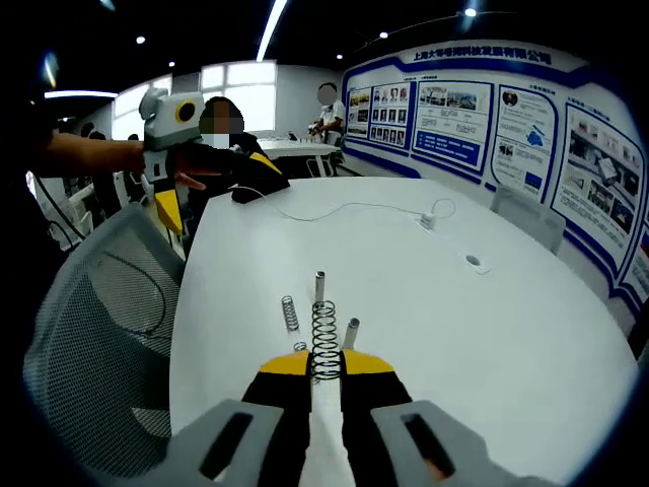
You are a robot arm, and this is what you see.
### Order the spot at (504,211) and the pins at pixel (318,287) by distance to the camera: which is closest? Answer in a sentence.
In the comparison between the spot at (504,211) and the pins at pixel (318,287), the closer to the camera is the pins at pixel (318,287).

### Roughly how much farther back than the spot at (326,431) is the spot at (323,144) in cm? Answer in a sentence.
Relative to the camera, the spot at (323,144) is deeper than the spot at (326,431) by 228.6 cm.

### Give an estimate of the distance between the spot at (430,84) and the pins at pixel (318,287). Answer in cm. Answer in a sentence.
The distance separating the spot at (430,84) and the pins at pixel (318,287) is roughly 296.9 cm.

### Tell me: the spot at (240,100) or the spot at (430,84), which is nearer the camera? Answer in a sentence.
Looking at the spot at (240,100) and the spot at (430,84), what sits nearer the lens is the spot at (430,84).

